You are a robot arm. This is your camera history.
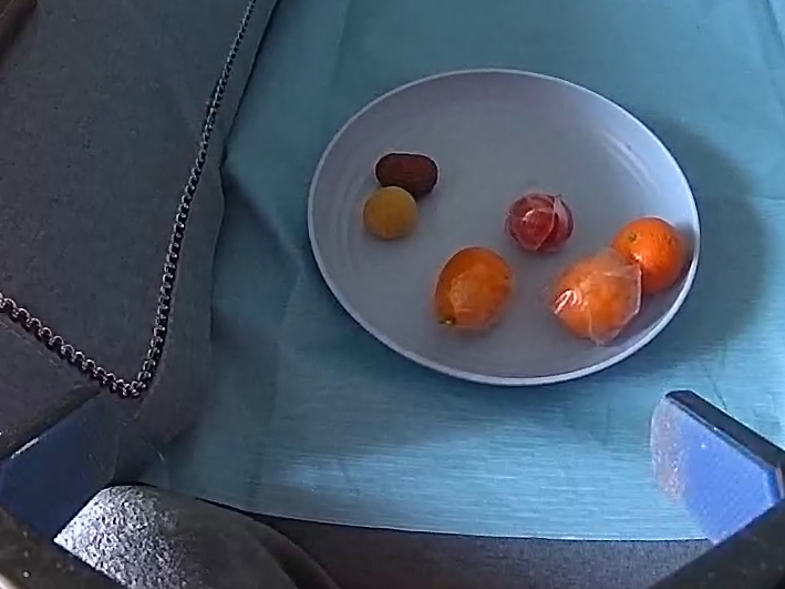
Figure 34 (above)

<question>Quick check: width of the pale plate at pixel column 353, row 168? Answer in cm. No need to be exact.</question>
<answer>Maybe 20 centimeters.</answer>
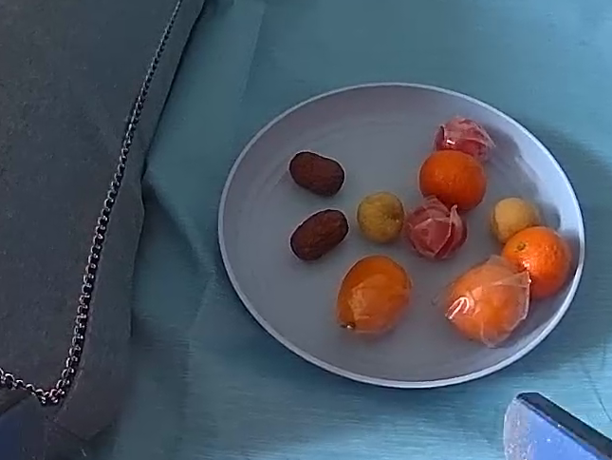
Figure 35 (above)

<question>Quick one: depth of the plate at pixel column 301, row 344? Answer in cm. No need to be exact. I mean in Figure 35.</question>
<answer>Looks like 35 centimeters.</answer>
